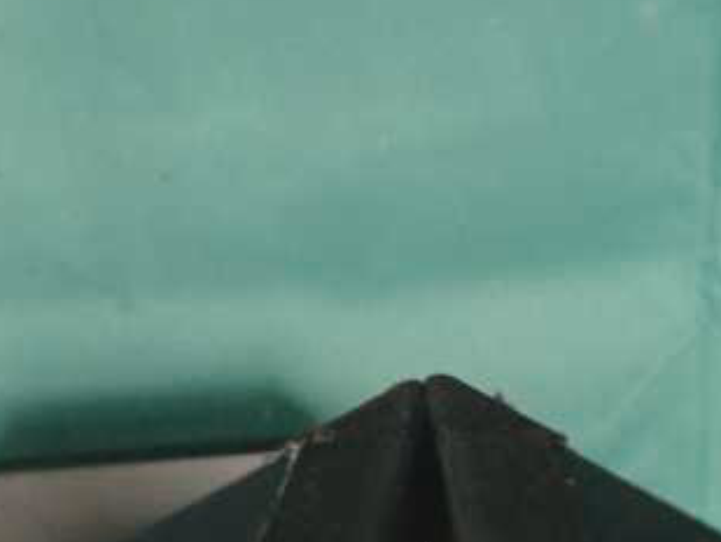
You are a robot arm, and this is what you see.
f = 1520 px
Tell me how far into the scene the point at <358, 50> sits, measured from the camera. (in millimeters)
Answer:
Close to 335 mm.
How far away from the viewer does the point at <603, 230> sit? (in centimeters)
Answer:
It's 35.3 cm away.
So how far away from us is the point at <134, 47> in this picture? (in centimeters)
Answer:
I'd say 33.0 cm.
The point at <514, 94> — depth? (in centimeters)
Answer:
I'd estimate 34.1 cm.
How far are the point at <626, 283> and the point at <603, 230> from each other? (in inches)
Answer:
About 0.6 in.
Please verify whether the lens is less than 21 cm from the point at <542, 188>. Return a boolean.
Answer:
false
